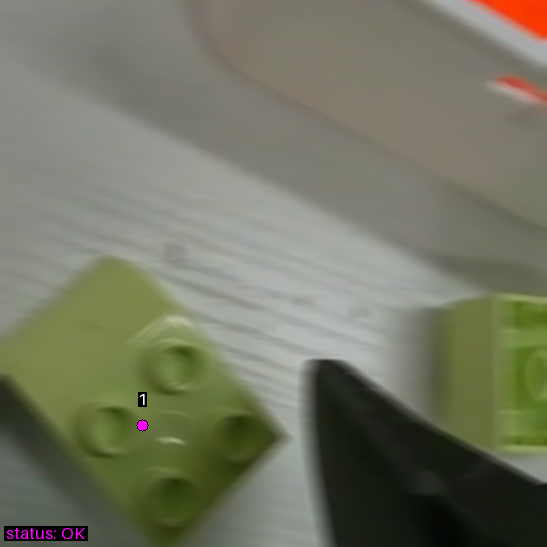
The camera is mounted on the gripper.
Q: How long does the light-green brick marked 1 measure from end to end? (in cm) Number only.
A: 4.9
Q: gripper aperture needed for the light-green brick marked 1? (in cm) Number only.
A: 3.1
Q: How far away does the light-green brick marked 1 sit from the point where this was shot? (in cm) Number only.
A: 14.1
